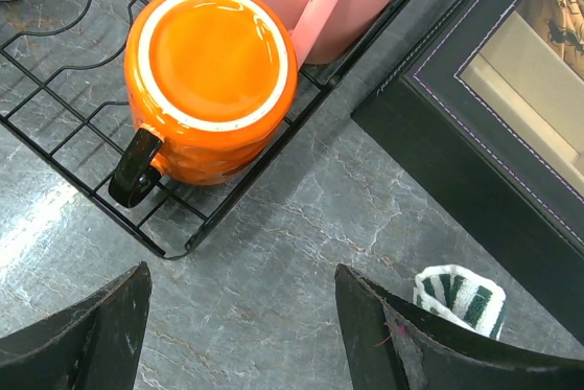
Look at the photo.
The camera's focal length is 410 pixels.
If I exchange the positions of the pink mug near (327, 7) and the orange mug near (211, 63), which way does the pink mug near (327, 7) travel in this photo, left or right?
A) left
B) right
A
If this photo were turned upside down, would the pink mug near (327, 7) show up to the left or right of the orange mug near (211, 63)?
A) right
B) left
B
